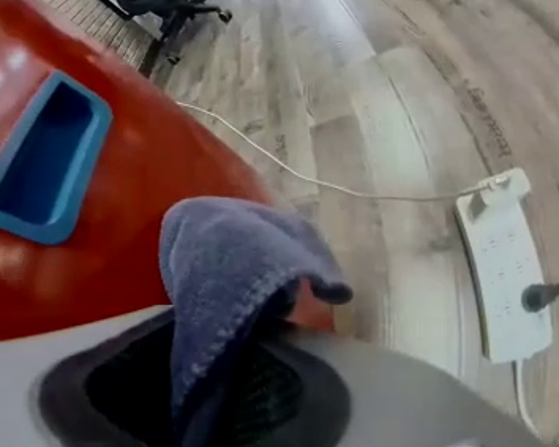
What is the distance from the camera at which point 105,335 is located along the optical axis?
6.5 cm

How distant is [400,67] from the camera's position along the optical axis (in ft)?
1.507

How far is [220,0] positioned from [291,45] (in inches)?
41.28

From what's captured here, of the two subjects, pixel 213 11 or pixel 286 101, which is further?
pixel 213 11

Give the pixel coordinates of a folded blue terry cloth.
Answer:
[231,253]

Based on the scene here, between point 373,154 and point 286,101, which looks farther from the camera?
point 286,101

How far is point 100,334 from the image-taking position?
0.215 ft

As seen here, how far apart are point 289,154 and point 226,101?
35.3 cm

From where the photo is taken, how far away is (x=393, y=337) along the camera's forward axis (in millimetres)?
351

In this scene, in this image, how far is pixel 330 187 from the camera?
464 millimetres

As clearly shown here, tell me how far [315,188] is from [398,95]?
257mm

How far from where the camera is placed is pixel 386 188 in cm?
41.7

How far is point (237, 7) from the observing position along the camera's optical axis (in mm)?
948

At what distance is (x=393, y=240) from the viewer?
0.390 m

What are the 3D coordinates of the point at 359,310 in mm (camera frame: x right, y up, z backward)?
(128, -135, -383)

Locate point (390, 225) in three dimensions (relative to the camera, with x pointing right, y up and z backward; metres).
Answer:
(0.181, -0.005, -0.399)

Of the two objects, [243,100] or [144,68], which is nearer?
[243,100]

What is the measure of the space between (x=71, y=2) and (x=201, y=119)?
1.371 m

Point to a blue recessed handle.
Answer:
(41, 160)
